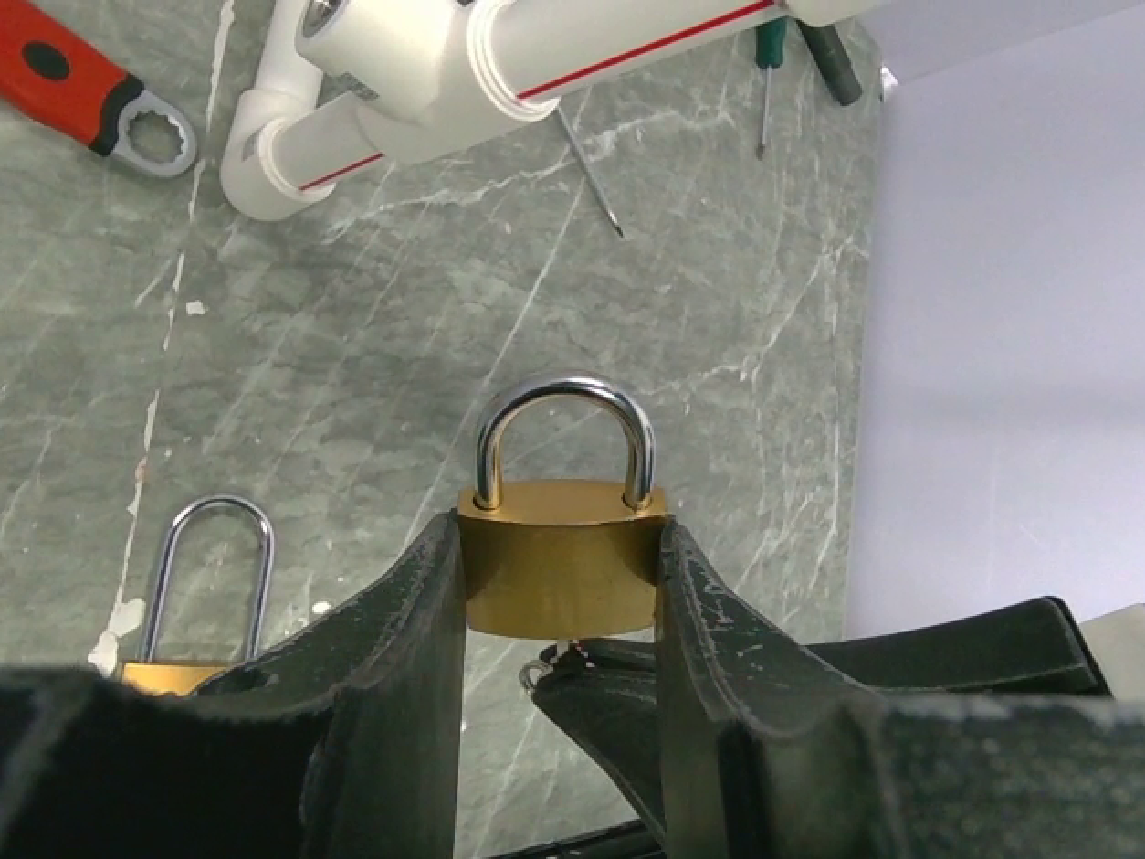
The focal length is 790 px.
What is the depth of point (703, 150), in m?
0.578
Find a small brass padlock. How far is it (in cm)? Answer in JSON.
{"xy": [563, 582], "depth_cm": 13.1}
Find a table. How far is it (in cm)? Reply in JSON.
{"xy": [52, 366], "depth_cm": 28.9}
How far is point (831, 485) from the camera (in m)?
0.714
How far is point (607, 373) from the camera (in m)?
0.503
